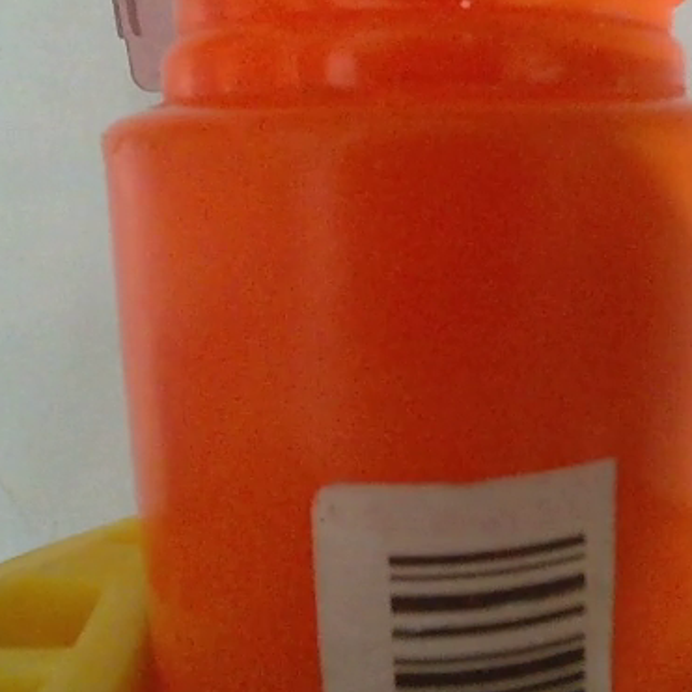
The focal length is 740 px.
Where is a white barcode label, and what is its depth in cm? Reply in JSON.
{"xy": [465, 595], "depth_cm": 5.5}
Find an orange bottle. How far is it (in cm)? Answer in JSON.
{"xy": [424, 194], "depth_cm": 5.1}
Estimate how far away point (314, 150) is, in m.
0.051
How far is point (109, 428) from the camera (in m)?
0.206
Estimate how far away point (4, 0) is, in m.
0.196
